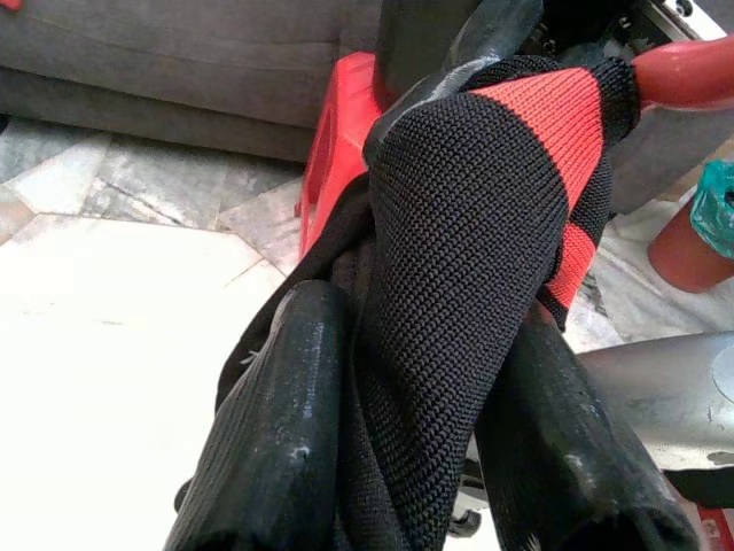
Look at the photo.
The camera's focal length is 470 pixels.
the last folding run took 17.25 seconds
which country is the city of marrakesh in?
it's in morocco

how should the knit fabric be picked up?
pinch a fold and lift gently

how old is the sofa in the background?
i can't tell how old the sofa is from a photo.

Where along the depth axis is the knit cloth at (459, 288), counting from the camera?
about 6.4 centimeters

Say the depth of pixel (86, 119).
about 94.6 centimeters

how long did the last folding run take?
it took 17.25 seconds.

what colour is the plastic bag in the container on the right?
the bag is a teal green.

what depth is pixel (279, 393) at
about 6.1 centimeters

